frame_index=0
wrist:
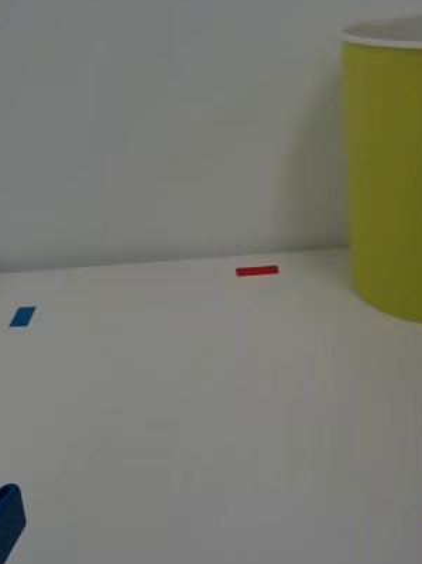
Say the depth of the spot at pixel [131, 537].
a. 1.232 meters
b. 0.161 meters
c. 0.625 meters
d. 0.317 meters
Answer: d
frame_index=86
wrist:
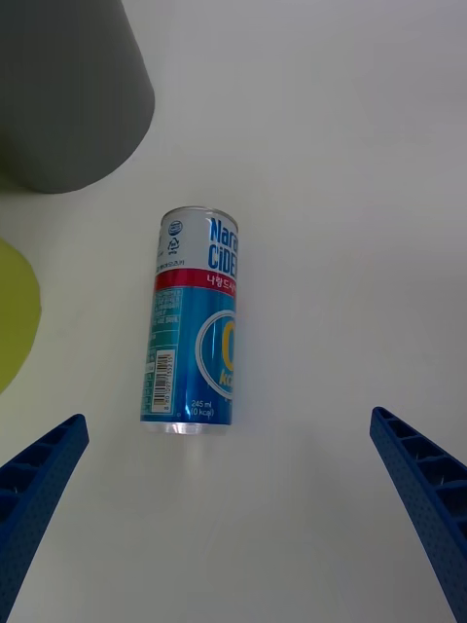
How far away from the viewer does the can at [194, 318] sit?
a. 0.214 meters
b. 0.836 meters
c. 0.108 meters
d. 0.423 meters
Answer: a
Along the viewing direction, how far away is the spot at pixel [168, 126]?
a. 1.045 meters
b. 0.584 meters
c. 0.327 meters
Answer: c
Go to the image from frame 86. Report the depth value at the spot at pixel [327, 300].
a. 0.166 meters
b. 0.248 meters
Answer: b
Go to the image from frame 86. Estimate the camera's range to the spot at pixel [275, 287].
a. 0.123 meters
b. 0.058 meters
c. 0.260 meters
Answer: c
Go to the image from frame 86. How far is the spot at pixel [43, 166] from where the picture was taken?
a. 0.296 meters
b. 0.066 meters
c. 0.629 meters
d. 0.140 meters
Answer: a
